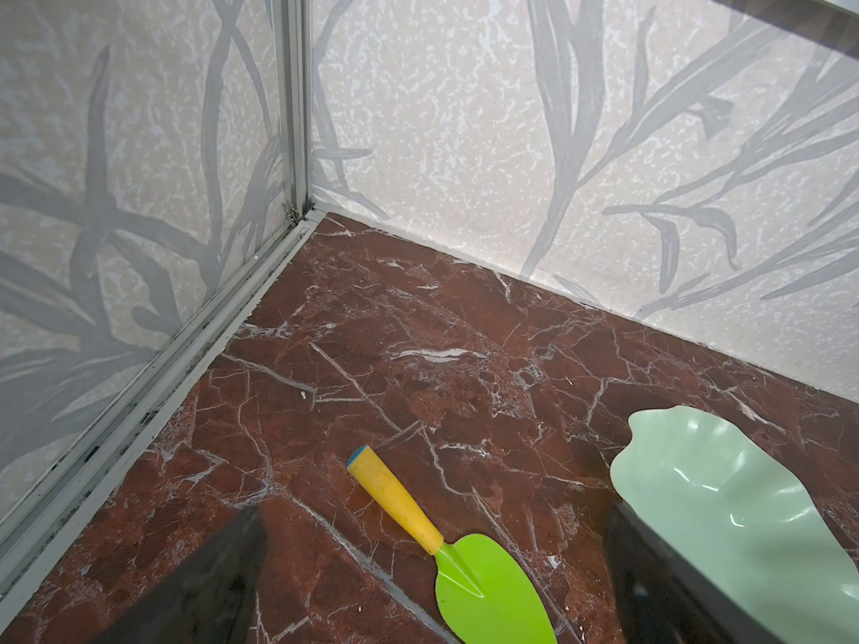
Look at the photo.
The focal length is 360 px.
gripper approach offset of the mint fruit bowl near (x=699, y=481) = 8.7 inches
end effector aim correction toward the green toy shovel near (x=491, y=607) = 1.9 inches to the right / 9.4 inches down
camera depth of the green toy shovel near (x=491, y=607) = 11.6 inches
the mint fruit bowl near (x=699, y=481) sideways correction = 11.8 inches to the right
